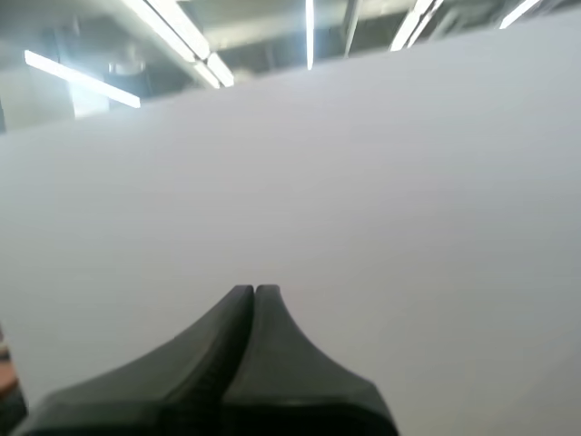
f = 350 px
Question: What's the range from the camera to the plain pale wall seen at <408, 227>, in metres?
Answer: 0.474 metres.

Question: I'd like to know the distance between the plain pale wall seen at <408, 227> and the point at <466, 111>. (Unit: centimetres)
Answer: 16.5 centimetres.

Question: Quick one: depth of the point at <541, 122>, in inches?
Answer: 17.4 inches.

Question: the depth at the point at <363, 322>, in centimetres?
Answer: 49.6 centimetres.

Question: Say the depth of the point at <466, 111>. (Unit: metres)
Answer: 0.447 metres.

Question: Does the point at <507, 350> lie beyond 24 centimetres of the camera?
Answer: Yes.

